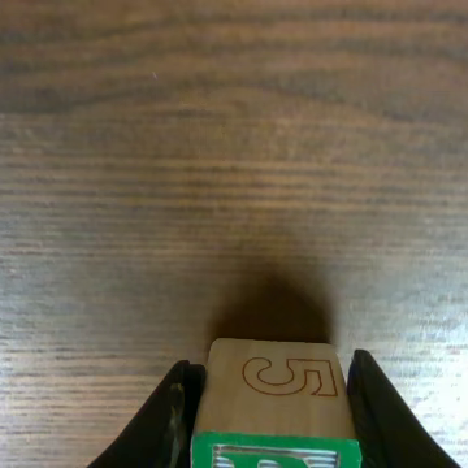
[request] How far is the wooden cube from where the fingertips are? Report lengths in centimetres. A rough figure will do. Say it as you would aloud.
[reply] two centimetres
